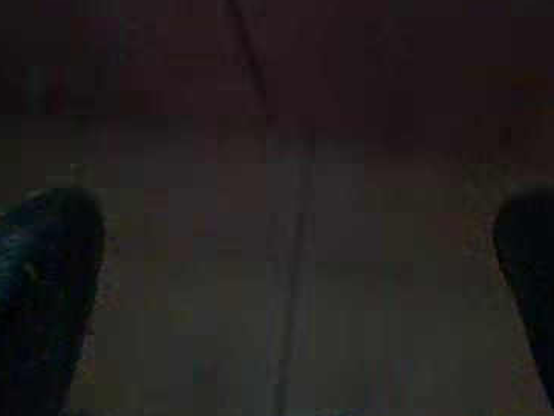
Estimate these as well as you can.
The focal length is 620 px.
**Question:** Let me check the distance from the surface at (87, 303) to the surface at (5, 231). Use centimetres. Round it. Leave out the unit.
**Answer:** 2

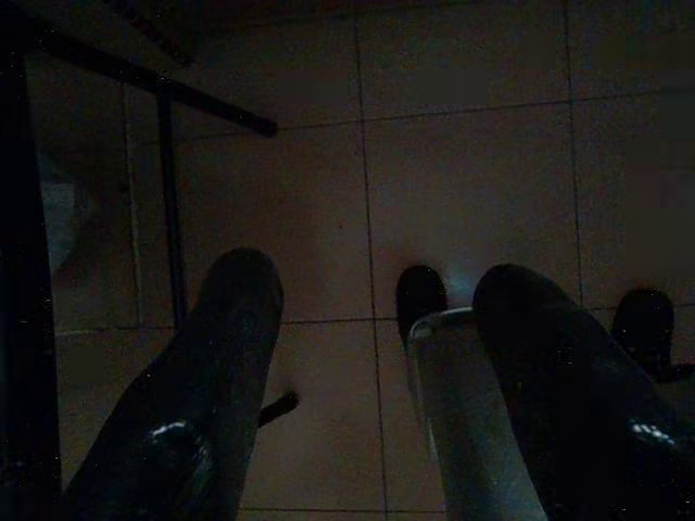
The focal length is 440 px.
**Question:** Let me check the distance from the surface at (409, 312) to the surface at (124, 200). Use centimetres. Round it. Leave out the unit.
**Answer:** 50

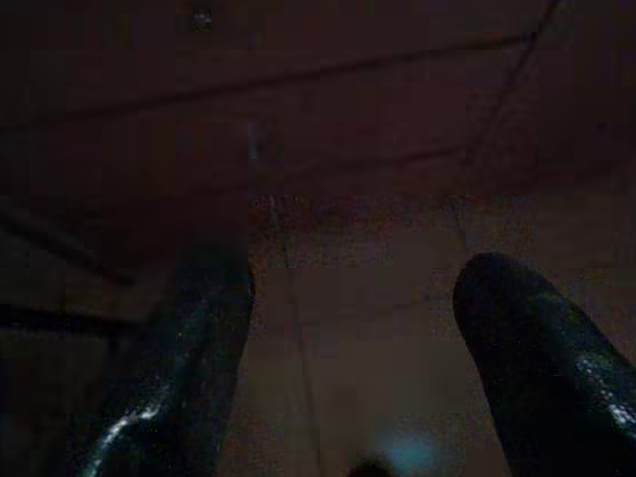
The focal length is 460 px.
**Question:** Let me check the distance from the surface at (312, 306) to the surface at (412, 36). Use centimetres. Round it. Leave out the unit.
**Answer:** 50

